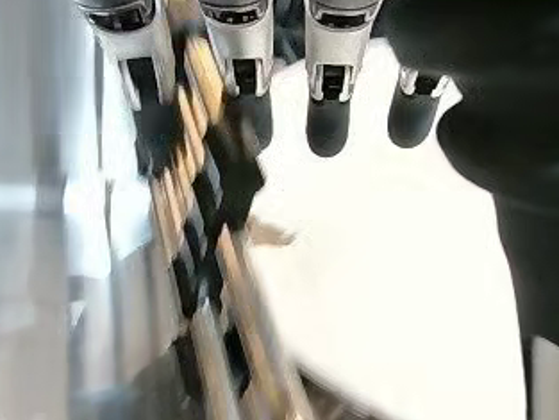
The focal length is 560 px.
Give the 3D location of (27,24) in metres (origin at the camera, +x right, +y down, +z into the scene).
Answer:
(-0.161, -0.118, 0.365)

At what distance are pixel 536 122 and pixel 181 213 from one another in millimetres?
134

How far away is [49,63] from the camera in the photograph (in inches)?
15.20

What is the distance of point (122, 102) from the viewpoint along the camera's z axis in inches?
16.46

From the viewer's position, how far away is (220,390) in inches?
6.48

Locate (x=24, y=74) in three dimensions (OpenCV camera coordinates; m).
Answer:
(-0.174, -0.092, 0.386)

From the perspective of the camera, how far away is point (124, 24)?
0.126 meters

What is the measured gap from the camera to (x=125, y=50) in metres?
0.137

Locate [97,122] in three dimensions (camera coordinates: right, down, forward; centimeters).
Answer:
(-13.7, -6.5, 42.4)

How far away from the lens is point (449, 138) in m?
0.069

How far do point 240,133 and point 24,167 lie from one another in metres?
0.328

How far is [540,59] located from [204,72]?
125 millimetres

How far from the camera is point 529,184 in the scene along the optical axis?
61 millimetres

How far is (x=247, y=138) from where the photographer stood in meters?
0.157

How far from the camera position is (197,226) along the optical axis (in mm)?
172
